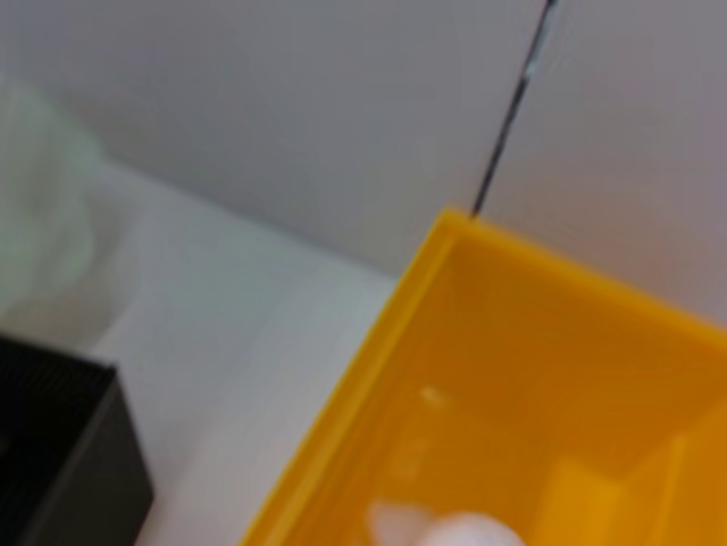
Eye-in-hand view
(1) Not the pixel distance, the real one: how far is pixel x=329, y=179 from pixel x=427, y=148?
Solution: 6.5 cm.
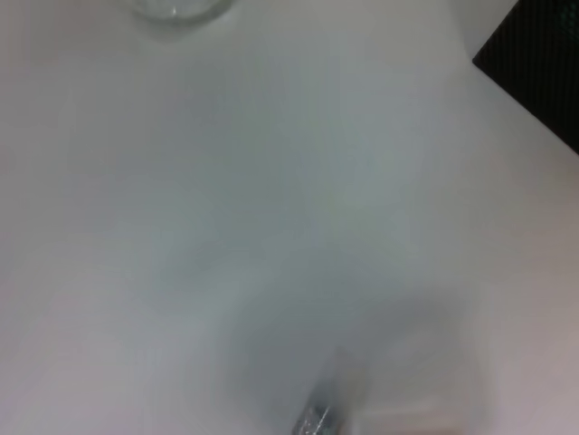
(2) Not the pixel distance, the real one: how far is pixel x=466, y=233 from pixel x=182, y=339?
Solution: 11.2 cm.
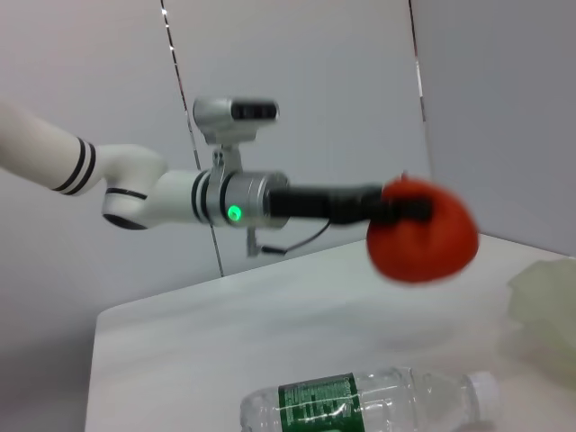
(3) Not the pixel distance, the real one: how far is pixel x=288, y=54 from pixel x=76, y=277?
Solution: 46.7 cm.
